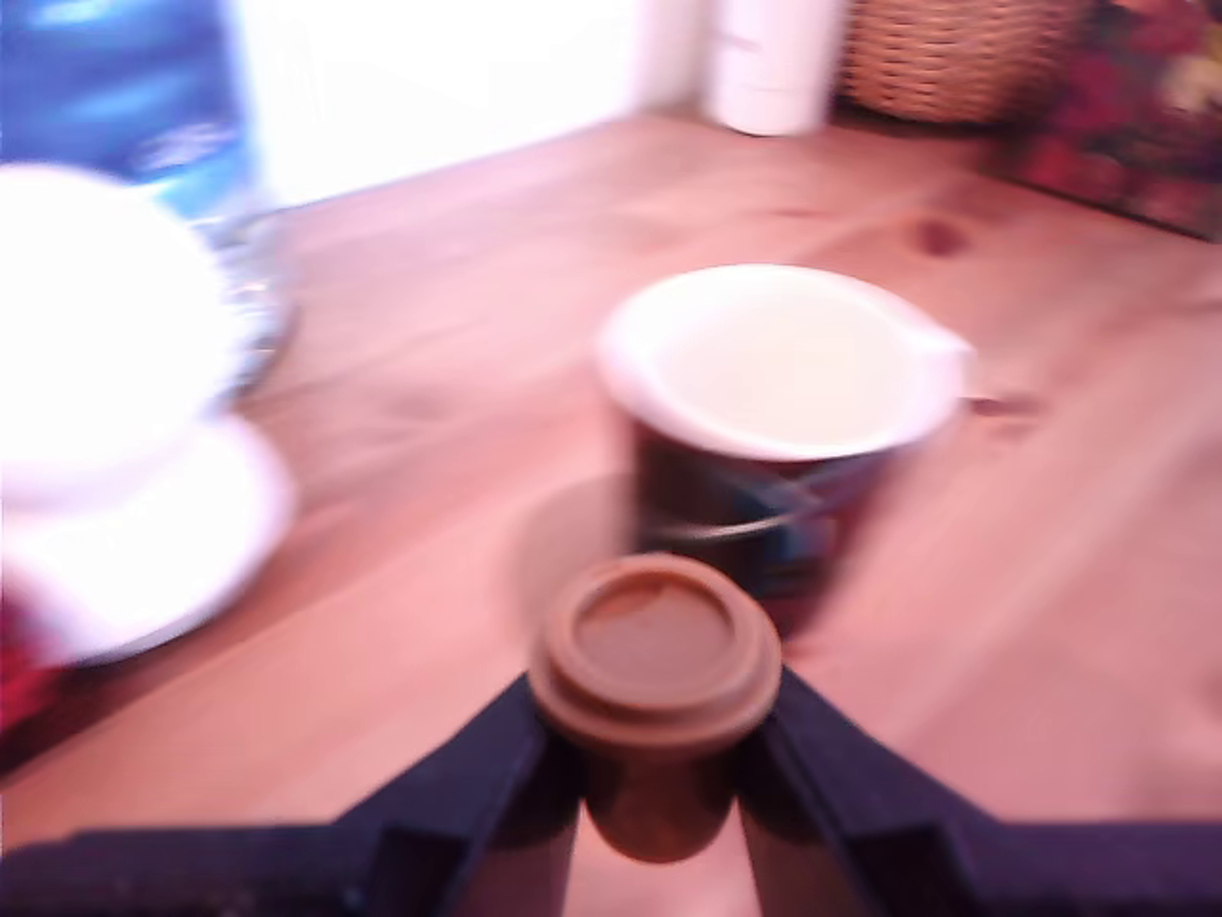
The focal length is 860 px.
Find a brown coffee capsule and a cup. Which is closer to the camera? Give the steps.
Brown coffee capsule: pixel (655, 669), depth ≈ 9.9 cm
Cup: pixel (770, 383), depth ≈ 25.2 cm
Compare the depths: 9.9 < 25.2
Answer: brown coffee capsule
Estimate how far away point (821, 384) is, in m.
0.245
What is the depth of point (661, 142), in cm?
49.9
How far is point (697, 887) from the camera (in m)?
0.191
